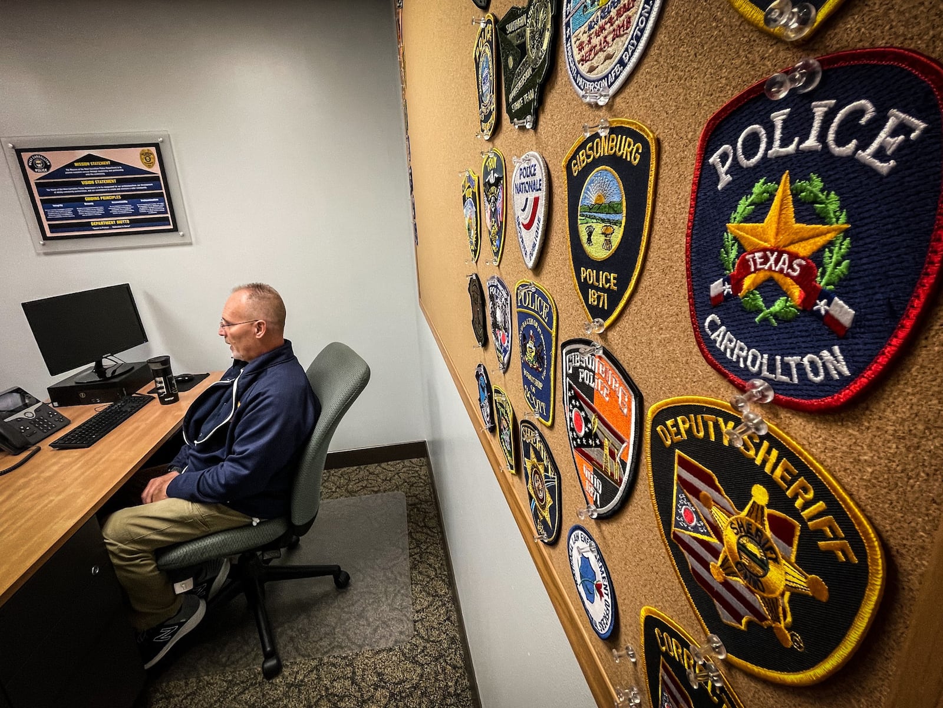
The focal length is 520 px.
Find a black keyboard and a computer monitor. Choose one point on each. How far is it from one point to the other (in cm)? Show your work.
Black keyboard: pixel (102, 423), depth ≈ 179.2 cm
Computer monitor: pixel (86, 330), depth ≈ 199.6 cm
Offset across the image ≈ 39.1 cm
Depth offset = 199.6 − 179.2 = 20.4 cm
Straight-line distance = √(offset across the image² + depth offset²) = √(39.1² + 20.4²) = 44.1 cm
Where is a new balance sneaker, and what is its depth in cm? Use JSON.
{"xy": [171, 631], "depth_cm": 158.6}
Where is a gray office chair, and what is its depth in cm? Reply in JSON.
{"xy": [284, 531], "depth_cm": 156.9}
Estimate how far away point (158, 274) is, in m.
2.18
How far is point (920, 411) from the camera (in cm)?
39.4
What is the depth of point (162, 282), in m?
2.19
